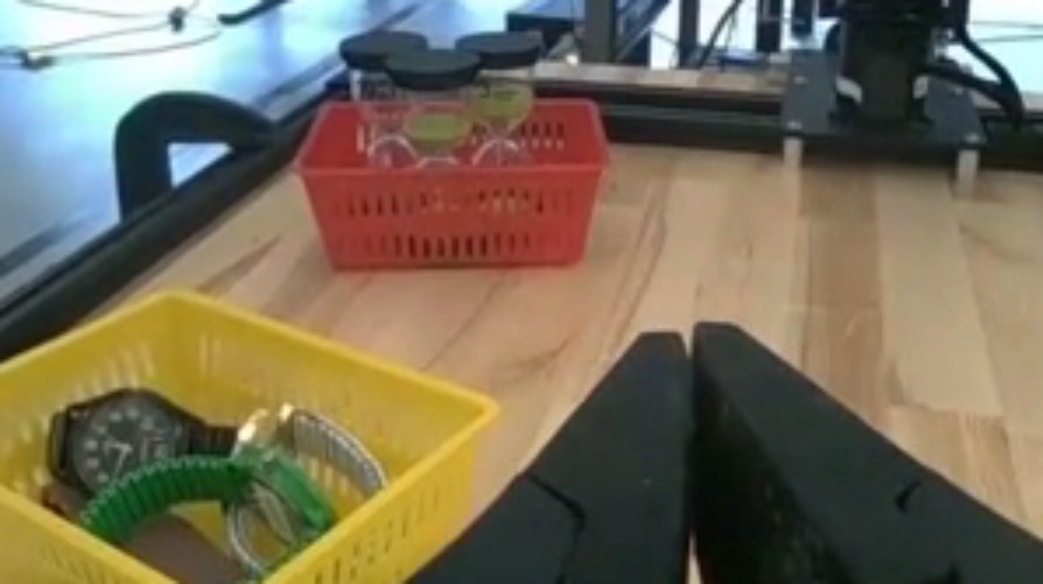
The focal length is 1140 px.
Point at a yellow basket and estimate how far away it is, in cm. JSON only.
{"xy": [183, 344], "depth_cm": 41.4}
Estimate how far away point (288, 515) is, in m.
0.324
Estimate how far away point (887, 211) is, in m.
0.648
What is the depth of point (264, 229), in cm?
61.2
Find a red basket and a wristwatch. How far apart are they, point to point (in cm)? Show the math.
Red basket: pixel (481, 215), depth ≈ 55.4 cm
Wristwatch: pixel (120, 431), depth ≈ 35.8 cm
Gap across the image ≈ 11.4 cm
Depth gap = 55.4 - 35.8 = 19.6 cm
Straight-line distance = sqrt(gap across the image^2 + depth gap^2) = sqrt(11.4^2 + 19.6^2) = 22.7 cm
